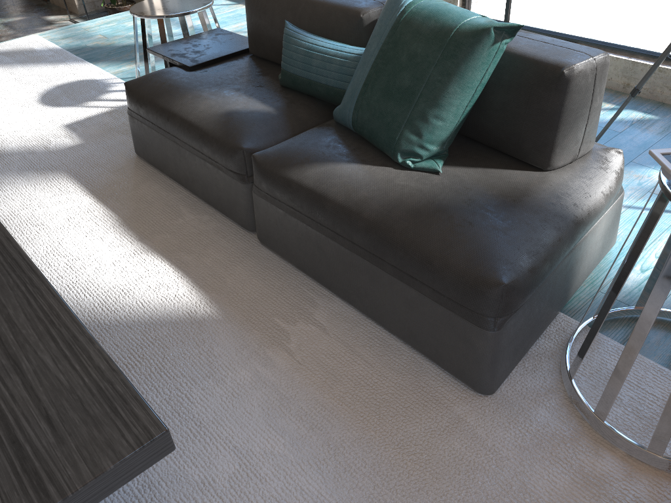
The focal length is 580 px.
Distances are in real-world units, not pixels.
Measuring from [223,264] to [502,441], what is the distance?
1093mm

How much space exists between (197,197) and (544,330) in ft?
4.82

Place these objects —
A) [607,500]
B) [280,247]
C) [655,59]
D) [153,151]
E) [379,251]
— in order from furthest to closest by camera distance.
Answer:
[655,59], [153,151], [280,247], [379,251], [607,500]

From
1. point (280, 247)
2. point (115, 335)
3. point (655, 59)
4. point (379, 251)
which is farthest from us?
point (655, 59)

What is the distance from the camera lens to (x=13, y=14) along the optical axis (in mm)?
7039

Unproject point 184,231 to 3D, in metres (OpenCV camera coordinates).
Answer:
(-0.58, -0.08, 2.23)

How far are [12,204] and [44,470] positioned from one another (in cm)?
175

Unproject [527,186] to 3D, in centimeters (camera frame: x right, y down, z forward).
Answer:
(54, -18, 164)

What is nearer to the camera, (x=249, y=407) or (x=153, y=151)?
(x=249, y=407)

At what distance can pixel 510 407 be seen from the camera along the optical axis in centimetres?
150

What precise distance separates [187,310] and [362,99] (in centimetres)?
87

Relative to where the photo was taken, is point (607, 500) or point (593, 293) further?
point (593, 293)

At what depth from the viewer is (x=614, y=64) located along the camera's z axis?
9.87 ft

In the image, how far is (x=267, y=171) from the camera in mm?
1901

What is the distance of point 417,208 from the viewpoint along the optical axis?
1583mm

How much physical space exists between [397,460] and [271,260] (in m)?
0.89

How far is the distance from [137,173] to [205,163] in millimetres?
565

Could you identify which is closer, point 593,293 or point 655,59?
point 593,293

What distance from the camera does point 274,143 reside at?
2.07m

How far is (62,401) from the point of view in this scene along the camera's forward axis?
1.20 metres

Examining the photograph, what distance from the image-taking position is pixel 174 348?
5.64 feet

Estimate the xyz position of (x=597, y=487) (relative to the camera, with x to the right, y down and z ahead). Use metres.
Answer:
(0.59, 0.53, 1.31)

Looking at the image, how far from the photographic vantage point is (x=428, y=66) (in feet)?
5.43
